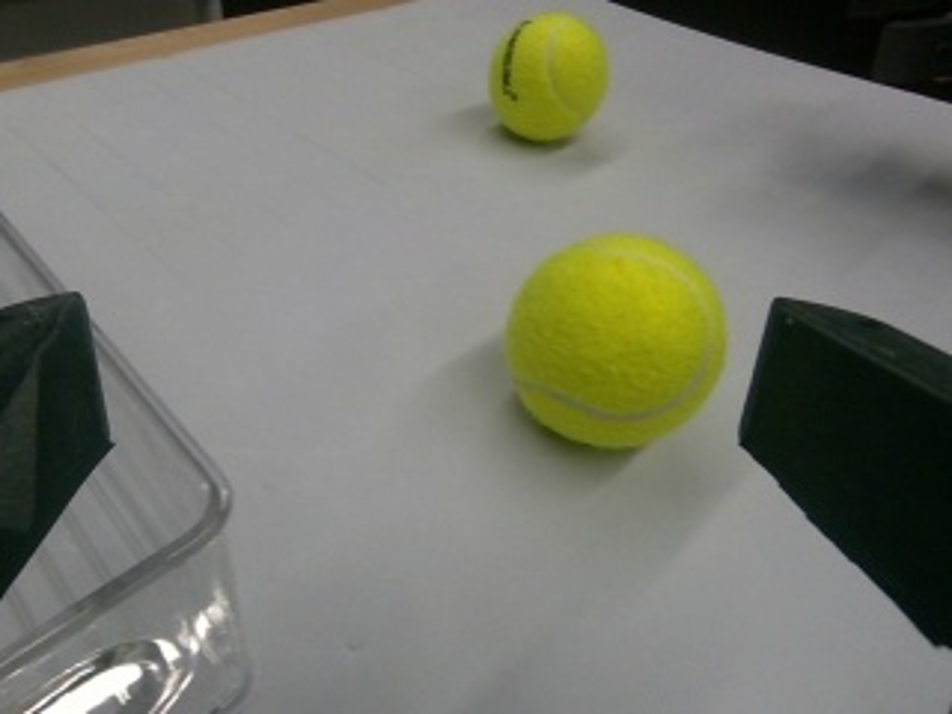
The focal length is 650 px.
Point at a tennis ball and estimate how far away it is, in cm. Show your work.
Position in the image: (617, 316)
Endpoints: (507, 342), (724, 342)
Span in the image = 724 - 507 = 217 px
Real span ≈ 6.1 cm
Distance from the camera = focal length * real span / span in the image = 650 * 6.1 / 217 = 18.3 cm
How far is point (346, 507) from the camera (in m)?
0.191
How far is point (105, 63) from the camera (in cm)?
43.2
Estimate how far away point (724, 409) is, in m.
0.232
